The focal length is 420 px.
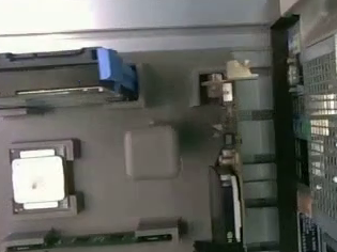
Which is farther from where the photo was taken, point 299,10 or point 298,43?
point 298,43

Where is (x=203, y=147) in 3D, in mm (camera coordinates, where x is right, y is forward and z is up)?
(32, 372, -19)

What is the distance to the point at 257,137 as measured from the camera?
0.381m

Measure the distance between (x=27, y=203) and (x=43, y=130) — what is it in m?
0.062

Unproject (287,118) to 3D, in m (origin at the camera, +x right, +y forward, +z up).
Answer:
(0.104, 0.362, 0.006)

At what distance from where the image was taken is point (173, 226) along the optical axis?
360 millimetres

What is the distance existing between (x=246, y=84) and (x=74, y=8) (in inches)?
6.69

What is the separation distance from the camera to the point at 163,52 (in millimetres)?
376

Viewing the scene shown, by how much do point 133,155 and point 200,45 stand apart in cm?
17.3

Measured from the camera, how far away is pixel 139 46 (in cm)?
37.9

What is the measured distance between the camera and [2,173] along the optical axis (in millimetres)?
380

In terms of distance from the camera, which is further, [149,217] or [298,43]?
[149,217]

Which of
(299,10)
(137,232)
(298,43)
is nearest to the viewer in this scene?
(299,10)

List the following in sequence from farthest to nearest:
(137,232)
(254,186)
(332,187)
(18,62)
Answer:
1. (254,186)
2. (137,232)
3. (332,187)
4. (18,62)

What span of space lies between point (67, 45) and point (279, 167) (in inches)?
8.57

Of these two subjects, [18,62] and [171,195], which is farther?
[171,195]

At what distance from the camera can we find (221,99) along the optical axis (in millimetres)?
312

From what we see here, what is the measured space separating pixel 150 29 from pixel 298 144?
0.165 meters

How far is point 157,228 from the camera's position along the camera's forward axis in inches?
14.14

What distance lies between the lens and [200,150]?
14.66 inches

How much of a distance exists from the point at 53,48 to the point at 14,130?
8.0cm

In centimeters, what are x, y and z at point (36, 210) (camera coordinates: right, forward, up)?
(-11.0, 36.9, -7.1)

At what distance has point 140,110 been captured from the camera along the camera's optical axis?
1.222ft
